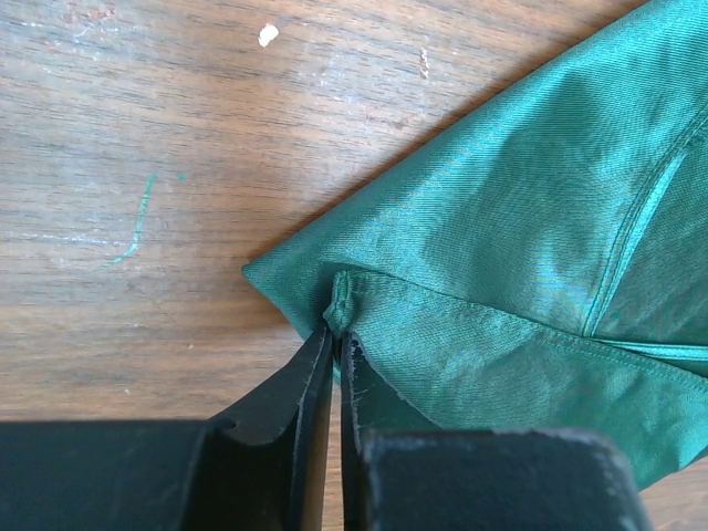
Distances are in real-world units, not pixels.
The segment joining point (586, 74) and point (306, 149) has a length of 99 millimetres.
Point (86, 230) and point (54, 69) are 44 millimetres apart.
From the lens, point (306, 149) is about 136 millimetres away.
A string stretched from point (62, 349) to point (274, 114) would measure 104 millimetres.
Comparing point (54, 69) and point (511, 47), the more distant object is point (511, 47).
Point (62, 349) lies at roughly 142 millimetres from the camera.
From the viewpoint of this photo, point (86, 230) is 129 millimetres away.
